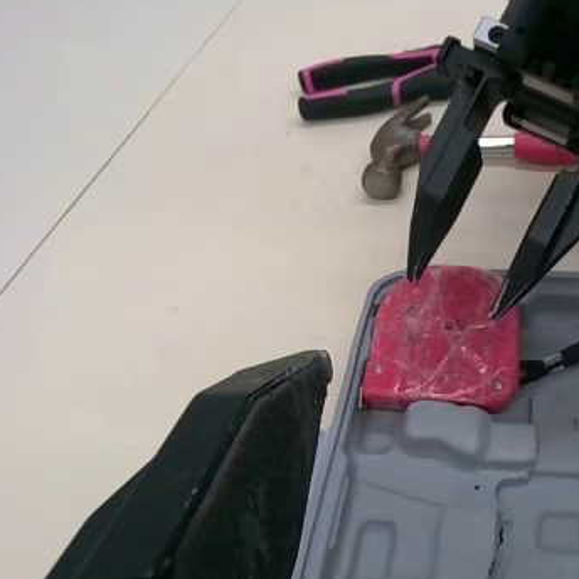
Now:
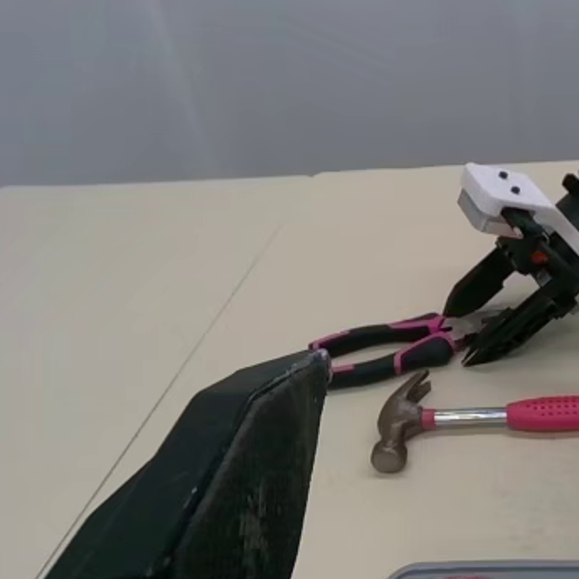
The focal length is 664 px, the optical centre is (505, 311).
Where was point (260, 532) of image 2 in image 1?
on the gripper
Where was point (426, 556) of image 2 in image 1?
hidden
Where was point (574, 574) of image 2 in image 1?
[578, 287]
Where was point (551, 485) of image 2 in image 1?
hidden
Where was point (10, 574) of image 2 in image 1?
out of view
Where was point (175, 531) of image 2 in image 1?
on the gripper
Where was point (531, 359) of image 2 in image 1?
hidden
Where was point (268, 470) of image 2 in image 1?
on the gripper
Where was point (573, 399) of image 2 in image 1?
out of view
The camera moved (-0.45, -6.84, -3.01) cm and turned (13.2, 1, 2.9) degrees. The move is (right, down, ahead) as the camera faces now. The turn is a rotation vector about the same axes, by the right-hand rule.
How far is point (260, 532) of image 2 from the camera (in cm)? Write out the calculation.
Same point in image 1: it moves with the camera, so can't triangulate
Depth ≈ 7.2 cm
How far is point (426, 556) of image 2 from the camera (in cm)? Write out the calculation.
Same point in image 1: hidden, so can't triangulate
Depth ≈ 33.4 cm
